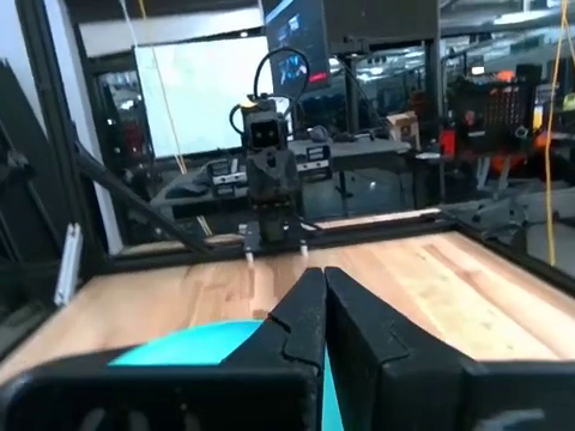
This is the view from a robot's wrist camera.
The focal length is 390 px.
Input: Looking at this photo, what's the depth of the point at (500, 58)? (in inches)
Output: roughly 156.2 in
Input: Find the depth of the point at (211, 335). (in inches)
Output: roughly 16.7 in
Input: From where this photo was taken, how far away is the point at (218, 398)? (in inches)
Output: roughly 1.4 in
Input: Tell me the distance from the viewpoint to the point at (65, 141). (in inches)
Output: roughly 27.3 in
